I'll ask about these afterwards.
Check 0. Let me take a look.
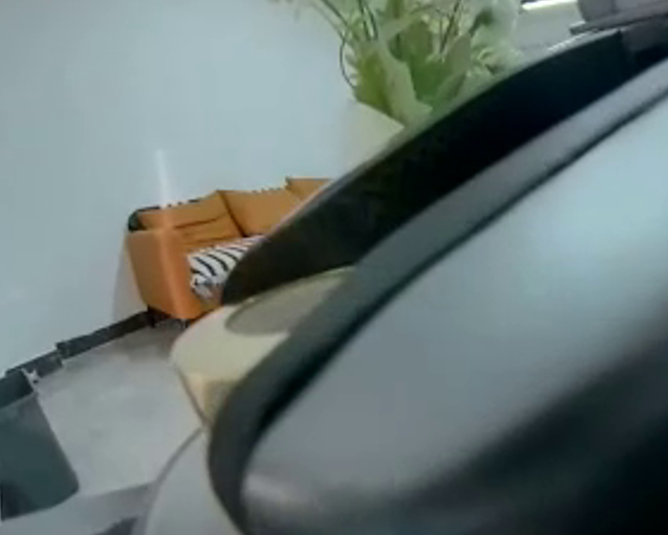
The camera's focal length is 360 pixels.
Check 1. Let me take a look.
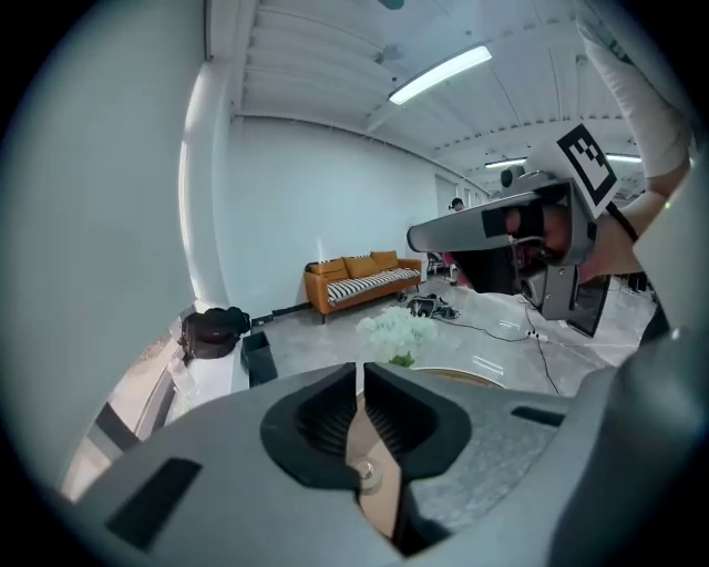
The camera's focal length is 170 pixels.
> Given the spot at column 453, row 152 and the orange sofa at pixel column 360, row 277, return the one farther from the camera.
spot at column 453, row 152
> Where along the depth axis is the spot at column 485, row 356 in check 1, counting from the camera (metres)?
1.1
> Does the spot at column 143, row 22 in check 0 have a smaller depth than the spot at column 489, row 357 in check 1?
no
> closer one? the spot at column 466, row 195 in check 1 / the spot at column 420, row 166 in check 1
spot at column 420, row 166 in check 1
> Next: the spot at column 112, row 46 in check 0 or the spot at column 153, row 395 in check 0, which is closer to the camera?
spot at column 153, row 395 in check 0
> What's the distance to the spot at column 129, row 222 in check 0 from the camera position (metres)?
2.0
